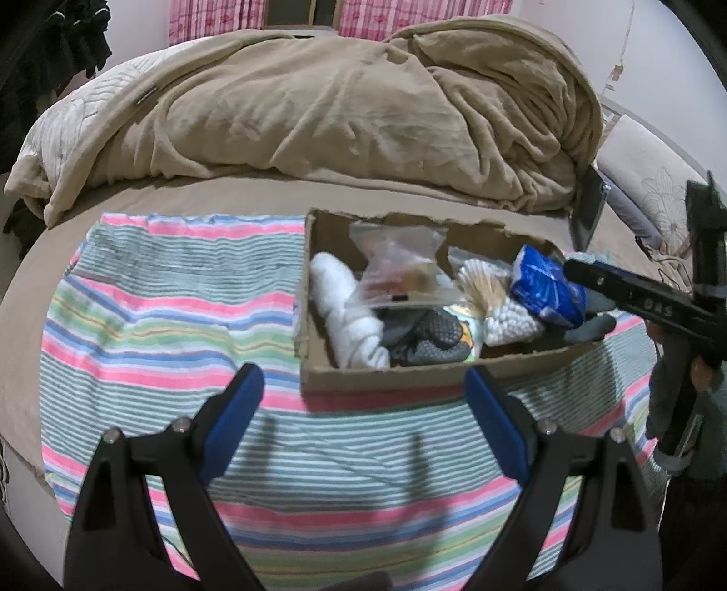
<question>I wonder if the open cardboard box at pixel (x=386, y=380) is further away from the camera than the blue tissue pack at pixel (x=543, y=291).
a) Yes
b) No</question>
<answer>b)</answer>
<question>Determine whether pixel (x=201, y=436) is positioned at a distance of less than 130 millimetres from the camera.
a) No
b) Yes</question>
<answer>b)</answer>
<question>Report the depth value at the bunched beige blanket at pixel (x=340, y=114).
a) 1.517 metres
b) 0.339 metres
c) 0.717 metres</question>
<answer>b)</answer>
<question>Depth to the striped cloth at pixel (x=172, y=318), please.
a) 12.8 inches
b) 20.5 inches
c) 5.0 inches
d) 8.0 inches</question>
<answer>d)</answer>
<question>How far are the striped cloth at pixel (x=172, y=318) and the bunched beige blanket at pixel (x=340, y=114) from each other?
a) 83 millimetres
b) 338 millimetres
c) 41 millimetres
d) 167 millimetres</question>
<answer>b)</answer>
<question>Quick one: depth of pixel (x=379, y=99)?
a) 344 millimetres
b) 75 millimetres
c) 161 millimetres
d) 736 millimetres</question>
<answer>a)</answer>
